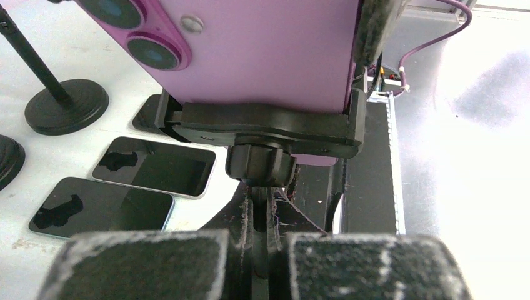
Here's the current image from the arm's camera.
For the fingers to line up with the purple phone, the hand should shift nine millimetres to the left.
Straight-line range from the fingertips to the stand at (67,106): three hundred ninety-five millimetres.
